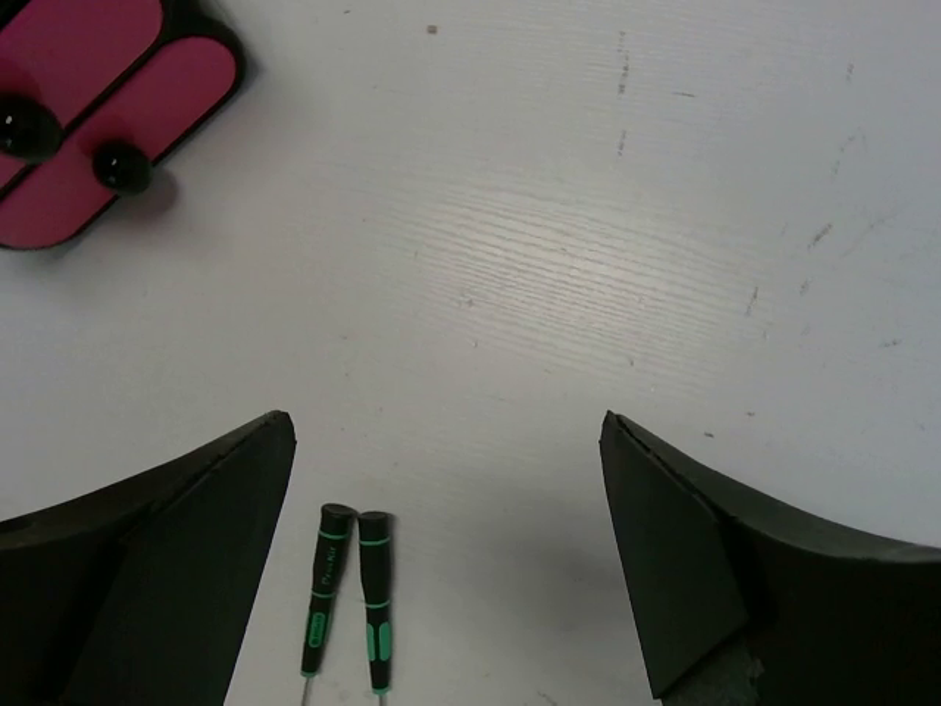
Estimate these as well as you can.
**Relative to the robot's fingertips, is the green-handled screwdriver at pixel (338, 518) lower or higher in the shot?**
Lower.

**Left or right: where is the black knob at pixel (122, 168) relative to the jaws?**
Left.

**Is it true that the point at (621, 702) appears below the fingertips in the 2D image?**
Yes.

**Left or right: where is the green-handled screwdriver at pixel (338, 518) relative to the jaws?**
Left.

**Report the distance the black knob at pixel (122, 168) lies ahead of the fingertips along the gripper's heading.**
20.4 centimetres.

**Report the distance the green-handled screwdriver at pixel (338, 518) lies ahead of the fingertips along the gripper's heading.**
4.9 centimetres.

